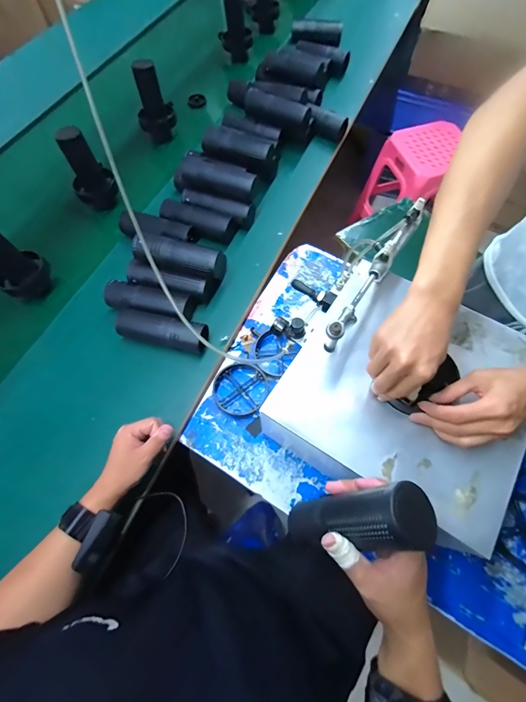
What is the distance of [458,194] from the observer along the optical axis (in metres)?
0.36

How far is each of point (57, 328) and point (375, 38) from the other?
1.33 m

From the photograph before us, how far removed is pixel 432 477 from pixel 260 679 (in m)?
0.27

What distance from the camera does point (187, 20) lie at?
1389 mm

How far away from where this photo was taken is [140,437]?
485mm

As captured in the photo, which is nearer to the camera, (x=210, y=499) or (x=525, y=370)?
(x=525, y=370)

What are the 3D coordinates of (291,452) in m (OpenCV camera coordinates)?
(0.050, 0.173, 0.558)

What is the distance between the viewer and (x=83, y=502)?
1.480ft

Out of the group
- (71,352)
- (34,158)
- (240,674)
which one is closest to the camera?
(240,674)

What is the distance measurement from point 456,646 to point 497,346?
67.1 cm

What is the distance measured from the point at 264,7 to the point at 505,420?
151.8cm

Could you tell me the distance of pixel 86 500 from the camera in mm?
454

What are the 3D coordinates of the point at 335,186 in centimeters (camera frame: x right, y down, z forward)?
(39.5, -88.8, 176.3)

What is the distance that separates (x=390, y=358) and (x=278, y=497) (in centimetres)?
31.1

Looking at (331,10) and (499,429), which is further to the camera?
(331,10)

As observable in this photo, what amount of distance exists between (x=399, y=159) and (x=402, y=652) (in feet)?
5.05

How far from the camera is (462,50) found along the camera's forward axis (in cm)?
129.9

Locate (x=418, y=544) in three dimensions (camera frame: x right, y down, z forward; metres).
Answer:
(0.131, 0.162, 0.273)

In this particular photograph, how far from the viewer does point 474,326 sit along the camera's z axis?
476mm

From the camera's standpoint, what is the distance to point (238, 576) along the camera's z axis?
17.97 inches

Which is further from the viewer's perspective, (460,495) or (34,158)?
(34,158)

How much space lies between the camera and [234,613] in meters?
0.37

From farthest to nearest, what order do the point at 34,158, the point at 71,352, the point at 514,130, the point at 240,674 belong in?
the point at 34,158
the point at 71,352
the point at 514,130
the point at 240,674
